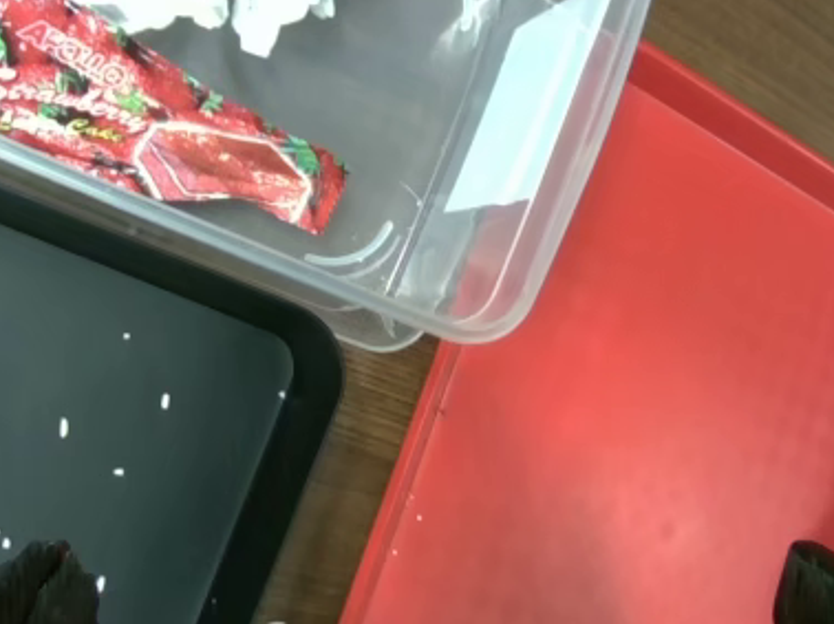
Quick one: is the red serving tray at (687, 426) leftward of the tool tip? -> no
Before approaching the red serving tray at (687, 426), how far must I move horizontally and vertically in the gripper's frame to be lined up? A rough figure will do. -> right by 0.12 m, then down by 0.13 m
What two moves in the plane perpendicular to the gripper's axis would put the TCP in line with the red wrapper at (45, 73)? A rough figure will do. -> left by 0.13 m, then up by 0.04 m
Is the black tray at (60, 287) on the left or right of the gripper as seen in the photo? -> left
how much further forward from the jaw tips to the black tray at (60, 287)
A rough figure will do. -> 0.16 m
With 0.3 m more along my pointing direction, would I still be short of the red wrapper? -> no
